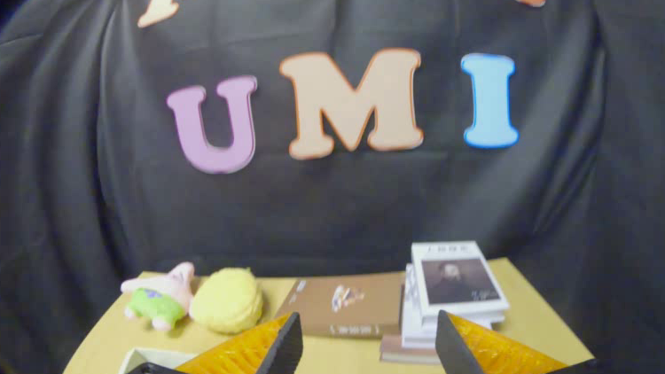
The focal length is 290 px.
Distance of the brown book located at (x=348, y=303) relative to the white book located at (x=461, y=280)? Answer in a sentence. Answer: The 3D distance between the white book located at (x=461, y=280) and the brown book located at (x=348, y=303) comes to 241 mm.
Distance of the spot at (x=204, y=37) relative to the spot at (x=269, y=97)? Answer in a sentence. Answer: The 3D distance between the spot at (x=269, y=97) and the spot at (x=204, y=37) comes to 328 mm.
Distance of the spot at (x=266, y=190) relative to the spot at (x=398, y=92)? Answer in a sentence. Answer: The 3D distance between the spot at (x=398, y=92) and the spot at (x=266, y=190) comes to 485 mm.
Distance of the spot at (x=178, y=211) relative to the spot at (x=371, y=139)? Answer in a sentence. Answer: The 3D distance between the spot at (x=371, y=139) and the spot at (x=178, y=211) comes to 654 mm.
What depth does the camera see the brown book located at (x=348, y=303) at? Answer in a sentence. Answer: Seen from the camera, the brown book located at (x=348, y=303) lies at a depth of 554 mm.
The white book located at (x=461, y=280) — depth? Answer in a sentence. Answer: The distance from the camera to the white book located at (x=461, y=280) comes out to 515 mm.
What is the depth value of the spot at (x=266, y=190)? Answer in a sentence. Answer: Looking through the camera, the spot at (x=266, y=190) is about 834 mm away.
